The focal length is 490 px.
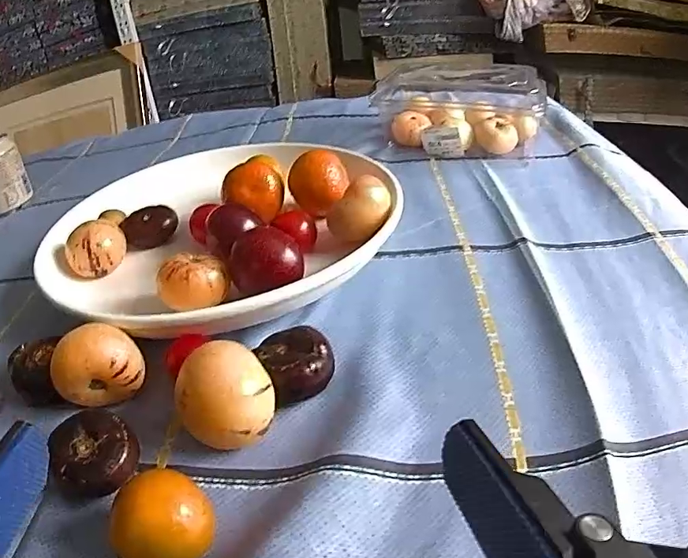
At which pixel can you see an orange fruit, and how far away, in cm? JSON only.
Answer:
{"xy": [162, 520], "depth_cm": 13.7}

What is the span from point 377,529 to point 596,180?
1.176 feet

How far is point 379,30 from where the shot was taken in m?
1.230

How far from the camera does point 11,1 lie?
1.181m

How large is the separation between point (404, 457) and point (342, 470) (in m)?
0.026

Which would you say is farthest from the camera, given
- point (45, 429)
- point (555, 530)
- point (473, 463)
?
point (45, 429)

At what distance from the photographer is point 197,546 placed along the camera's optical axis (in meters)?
0.142

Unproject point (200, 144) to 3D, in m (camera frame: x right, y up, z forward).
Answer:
(-0.172, 0.167, 0.562)

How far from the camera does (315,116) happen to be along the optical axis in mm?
592

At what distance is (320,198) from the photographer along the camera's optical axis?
0.333 metres

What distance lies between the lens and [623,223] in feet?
1.077

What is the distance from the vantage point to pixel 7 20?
121.6 cm

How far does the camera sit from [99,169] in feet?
1.787

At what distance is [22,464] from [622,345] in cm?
26.6

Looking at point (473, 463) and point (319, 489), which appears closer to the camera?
point (473, 463)

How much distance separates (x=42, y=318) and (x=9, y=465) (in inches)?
9.89

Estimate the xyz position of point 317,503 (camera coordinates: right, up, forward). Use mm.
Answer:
(-7, -86, 174)

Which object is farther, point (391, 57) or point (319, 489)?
point (391, 57)
